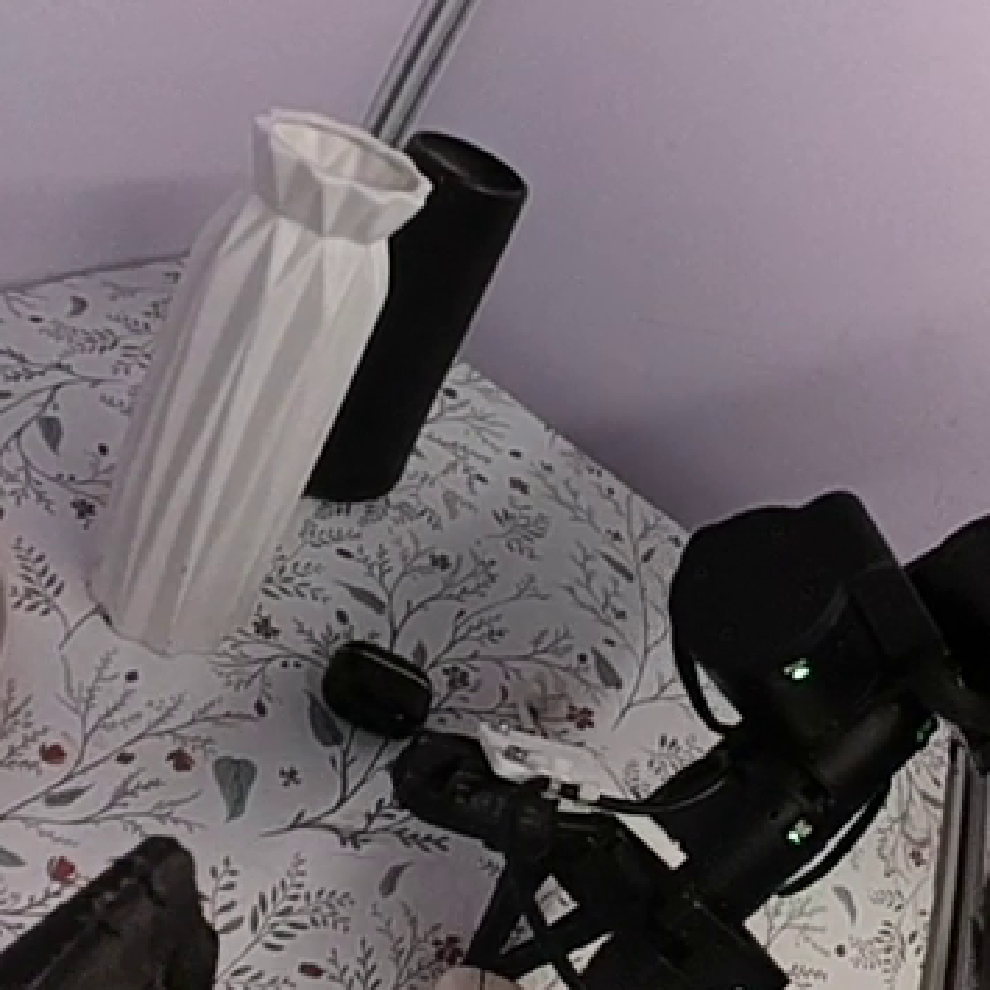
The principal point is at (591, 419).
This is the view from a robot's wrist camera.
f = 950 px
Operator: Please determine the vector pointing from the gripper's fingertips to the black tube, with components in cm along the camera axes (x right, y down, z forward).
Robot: [-7.4, -14.0, 38.8]
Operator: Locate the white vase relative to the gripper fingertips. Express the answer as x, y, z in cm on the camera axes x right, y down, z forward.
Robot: [-10.6, -10.3, 22.2]
